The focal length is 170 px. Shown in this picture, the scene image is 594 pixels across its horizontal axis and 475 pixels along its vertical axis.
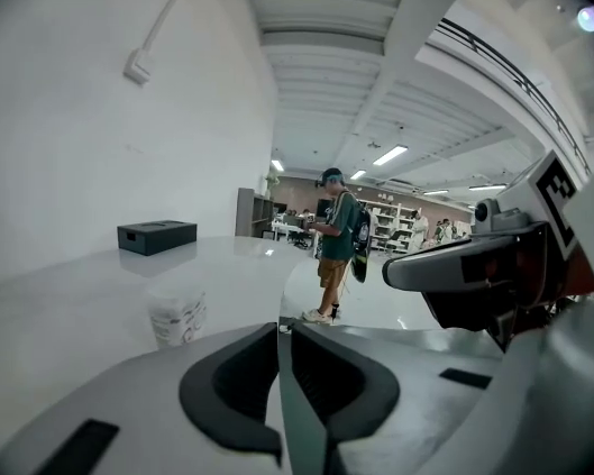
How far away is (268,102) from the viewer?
1.65 metres

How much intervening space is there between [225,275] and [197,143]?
2.321ft

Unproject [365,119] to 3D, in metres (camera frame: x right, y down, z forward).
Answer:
(1.067, -1.795, 2.231)

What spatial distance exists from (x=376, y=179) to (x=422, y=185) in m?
1.45

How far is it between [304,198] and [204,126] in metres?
3.57

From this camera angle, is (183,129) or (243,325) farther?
(183,129)

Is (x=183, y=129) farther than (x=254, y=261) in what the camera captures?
Yes

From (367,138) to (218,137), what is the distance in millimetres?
3179

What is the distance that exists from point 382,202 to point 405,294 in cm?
246.9

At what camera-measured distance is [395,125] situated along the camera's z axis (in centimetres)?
238.5

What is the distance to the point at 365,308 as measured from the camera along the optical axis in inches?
84.19

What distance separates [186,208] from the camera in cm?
70.6

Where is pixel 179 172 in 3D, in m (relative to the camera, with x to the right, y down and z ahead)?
(-0.502, -0.286, 0.608)

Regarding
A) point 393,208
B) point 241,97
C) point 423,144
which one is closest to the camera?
point 241,97

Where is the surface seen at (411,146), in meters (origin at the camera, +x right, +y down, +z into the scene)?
(2.348, -1.846, 2.913)

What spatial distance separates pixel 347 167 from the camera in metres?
4.08

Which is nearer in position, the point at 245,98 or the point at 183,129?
the point at 183,129

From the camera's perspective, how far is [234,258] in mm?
482

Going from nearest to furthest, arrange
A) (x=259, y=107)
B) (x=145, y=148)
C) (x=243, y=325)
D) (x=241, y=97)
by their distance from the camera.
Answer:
(x=243, y=325)
(x=145, y=148)
(x=241, y=97)
(x=259, y=107)

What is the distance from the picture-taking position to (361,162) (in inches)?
157.16

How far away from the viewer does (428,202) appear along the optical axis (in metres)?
4.10

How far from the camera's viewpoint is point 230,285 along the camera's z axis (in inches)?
12.64

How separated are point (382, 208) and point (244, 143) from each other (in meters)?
3.95
